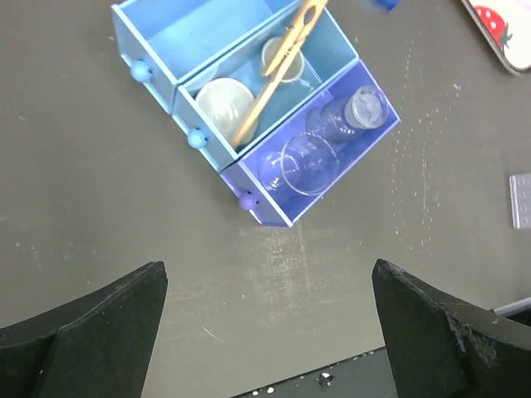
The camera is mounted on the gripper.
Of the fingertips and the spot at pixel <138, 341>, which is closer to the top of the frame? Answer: the fingertips
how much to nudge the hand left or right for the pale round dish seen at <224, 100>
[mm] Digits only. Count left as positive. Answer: 43
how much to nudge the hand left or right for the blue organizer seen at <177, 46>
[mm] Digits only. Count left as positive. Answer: 93
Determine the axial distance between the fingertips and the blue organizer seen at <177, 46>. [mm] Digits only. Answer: 291
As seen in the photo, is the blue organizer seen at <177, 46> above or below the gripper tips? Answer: above
